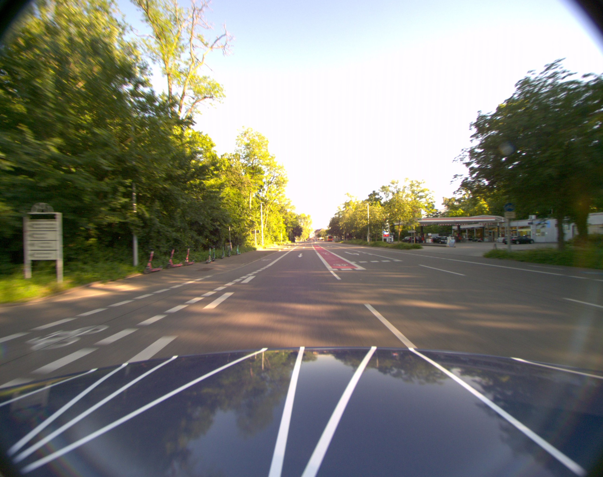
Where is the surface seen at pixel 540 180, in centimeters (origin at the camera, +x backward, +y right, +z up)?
(-1059, 1188, 301)

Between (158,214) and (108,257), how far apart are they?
3456mm

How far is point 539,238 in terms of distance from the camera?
36.8 metres

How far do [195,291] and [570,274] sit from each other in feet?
47.6

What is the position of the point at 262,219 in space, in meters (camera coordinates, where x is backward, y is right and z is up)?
(-45.64, -8.63, 4.71)

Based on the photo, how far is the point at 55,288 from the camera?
22.0ft

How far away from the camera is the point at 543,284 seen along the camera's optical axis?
6816 millimetres

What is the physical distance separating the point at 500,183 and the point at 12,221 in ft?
71.5

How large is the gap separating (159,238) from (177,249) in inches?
91.9

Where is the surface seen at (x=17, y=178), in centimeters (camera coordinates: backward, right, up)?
(-874, -1177, 258)

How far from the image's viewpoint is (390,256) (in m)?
17.5

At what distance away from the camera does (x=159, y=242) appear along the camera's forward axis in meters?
12.1

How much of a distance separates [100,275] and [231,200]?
14.3m

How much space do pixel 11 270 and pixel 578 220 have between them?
3404cm

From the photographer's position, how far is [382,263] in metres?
12.8

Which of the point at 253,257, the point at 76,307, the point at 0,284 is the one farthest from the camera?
the point at 253,257

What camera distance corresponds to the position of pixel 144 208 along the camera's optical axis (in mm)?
10553

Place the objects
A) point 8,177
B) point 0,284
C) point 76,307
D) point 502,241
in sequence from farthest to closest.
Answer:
point 502,241
point 8,177
point 0,284
point 76,307

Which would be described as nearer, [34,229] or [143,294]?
[143,294]

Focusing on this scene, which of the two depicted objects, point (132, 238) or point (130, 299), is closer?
point (130, 299)

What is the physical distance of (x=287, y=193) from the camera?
156ft

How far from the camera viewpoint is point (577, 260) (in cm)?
988

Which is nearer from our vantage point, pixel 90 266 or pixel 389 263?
pixel 90 266
